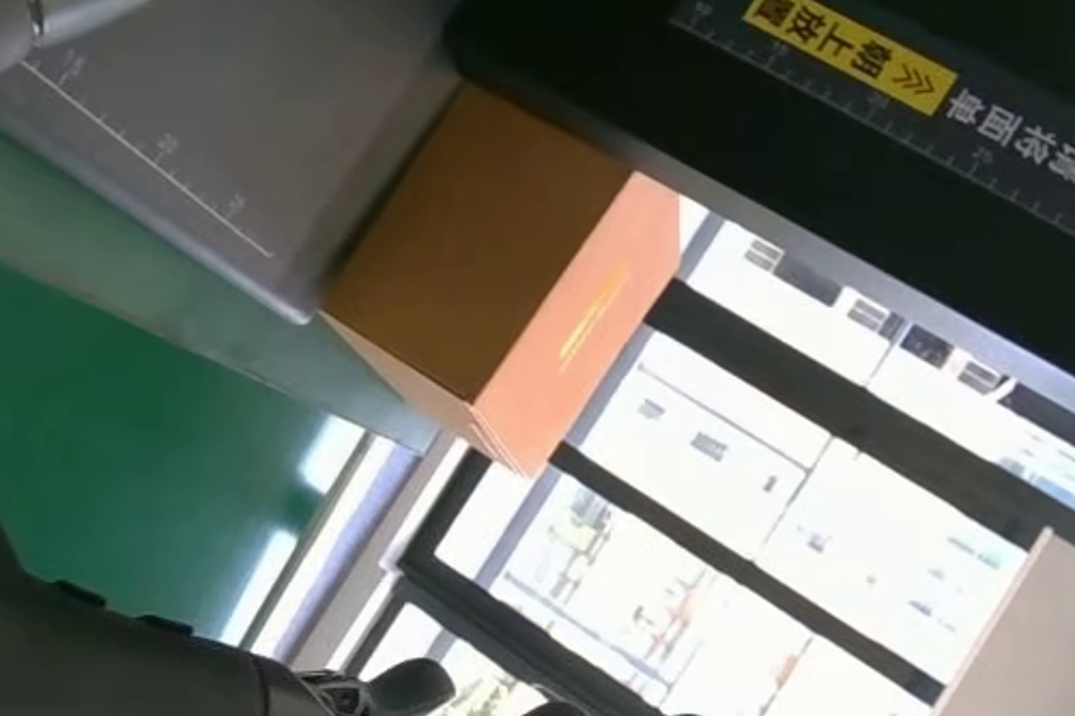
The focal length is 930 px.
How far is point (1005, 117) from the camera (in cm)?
38.4
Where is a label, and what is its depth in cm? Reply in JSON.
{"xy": [1043, 155], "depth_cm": 37.9}
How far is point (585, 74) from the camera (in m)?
0.424
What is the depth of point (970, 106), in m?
0.387
